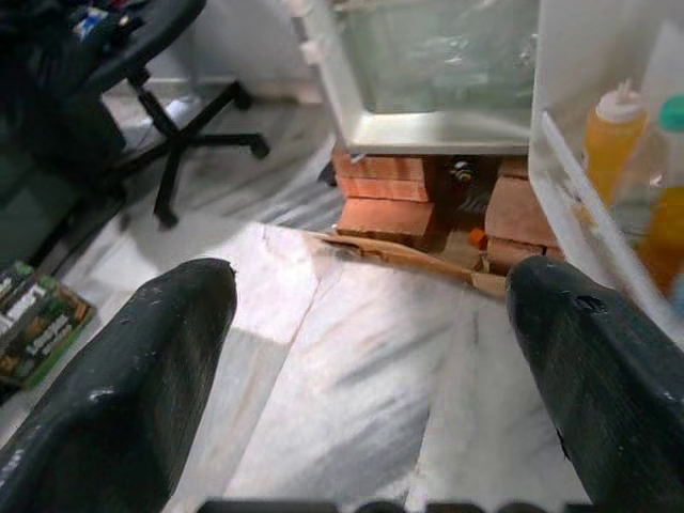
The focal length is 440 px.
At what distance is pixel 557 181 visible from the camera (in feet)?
1.90

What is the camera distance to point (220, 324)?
93 millimetres

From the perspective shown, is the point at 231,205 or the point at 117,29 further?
the point at 231,205

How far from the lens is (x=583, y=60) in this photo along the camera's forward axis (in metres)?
0.46

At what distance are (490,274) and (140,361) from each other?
83.7cm

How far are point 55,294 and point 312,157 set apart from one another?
0.75m

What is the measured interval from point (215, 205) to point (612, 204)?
103.1 cm

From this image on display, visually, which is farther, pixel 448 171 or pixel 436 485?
pixel 448 171

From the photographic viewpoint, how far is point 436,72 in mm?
764

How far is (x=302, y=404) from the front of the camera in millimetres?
838

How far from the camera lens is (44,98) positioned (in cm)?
91.6

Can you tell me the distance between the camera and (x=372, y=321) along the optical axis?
2.921 ft

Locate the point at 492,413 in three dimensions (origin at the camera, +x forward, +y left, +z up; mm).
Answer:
(734, -247, -264)

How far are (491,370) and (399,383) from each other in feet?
0.55

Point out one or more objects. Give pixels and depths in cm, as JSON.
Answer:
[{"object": "floor", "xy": [353, 374], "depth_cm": 84.4}]

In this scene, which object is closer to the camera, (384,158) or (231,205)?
(384,158)

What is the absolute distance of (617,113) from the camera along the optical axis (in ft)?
1.47

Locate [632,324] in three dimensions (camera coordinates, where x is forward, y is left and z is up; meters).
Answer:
(0.066, -0.044, -0.010)
